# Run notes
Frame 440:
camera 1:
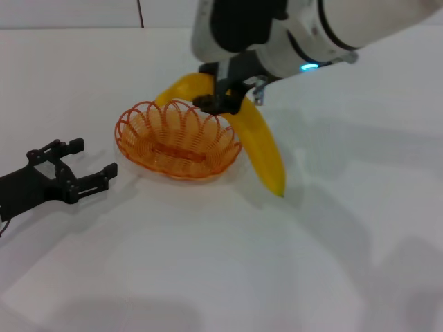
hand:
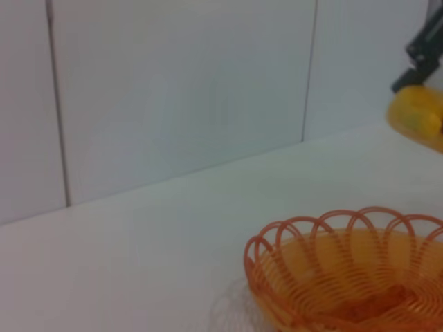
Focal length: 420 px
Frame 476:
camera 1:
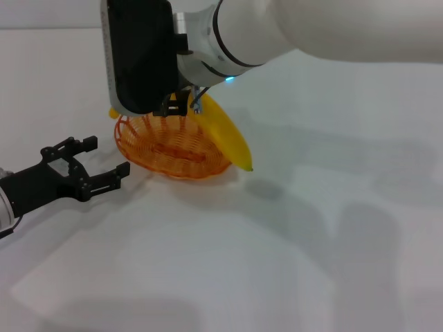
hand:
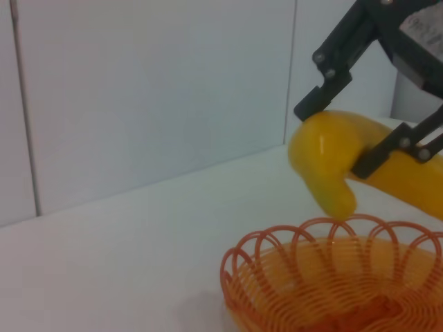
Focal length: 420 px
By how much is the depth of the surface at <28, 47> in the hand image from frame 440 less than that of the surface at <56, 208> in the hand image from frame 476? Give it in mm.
61
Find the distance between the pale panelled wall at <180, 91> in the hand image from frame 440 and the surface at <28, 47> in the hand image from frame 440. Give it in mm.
175
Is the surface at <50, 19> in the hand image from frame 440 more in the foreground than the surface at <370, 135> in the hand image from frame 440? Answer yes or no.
yes
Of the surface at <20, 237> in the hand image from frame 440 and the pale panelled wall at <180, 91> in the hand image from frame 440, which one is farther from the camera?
pale panelled wall at <180, 91> in the hand image from frame 440
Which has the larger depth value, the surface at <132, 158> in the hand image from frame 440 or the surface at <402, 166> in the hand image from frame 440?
surface at <402, 166> in the hand image from frame 440
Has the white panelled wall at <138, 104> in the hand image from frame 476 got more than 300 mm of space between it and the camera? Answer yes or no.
yes
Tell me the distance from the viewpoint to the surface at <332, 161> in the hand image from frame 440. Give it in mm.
608
